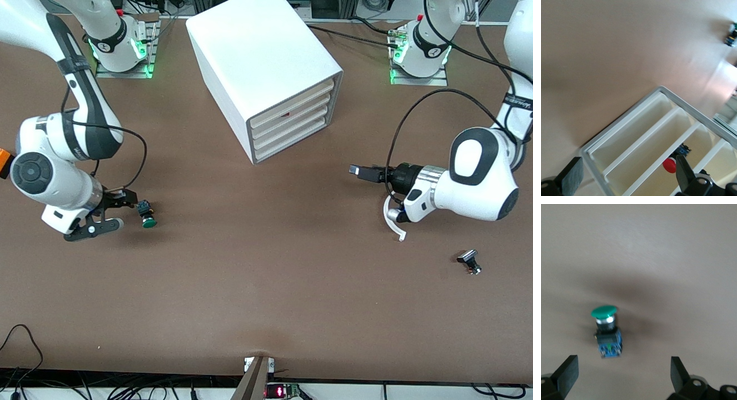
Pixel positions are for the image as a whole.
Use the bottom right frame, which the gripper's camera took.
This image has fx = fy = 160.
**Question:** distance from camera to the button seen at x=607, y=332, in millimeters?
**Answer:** 242 mm

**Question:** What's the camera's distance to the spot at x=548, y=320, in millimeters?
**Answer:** 265 mm

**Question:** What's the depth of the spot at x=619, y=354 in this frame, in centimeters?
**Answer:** 25 cm

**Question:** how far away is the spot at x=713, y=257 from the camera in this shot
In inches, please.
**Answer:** 10 in

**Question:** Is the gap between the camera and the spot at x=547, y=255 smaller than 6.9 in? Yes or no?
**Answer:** no

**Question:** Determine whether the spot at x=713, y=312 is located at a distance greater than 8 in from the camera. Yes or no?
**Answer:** yes

